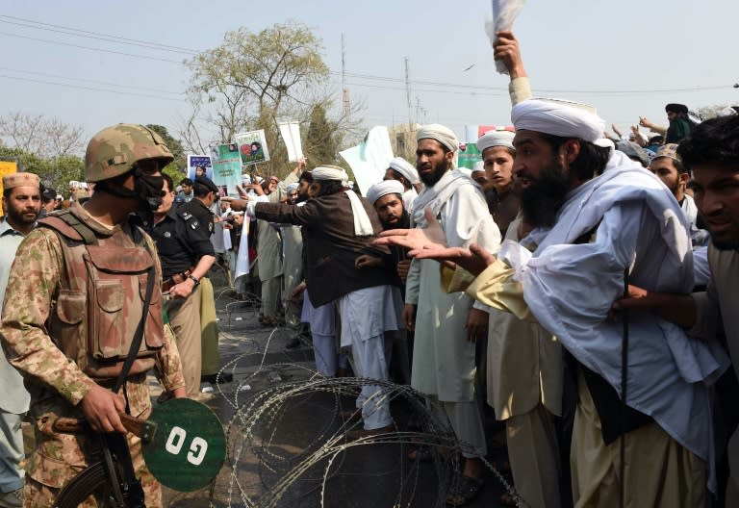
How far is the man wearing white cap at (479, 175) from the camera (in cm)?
541.0
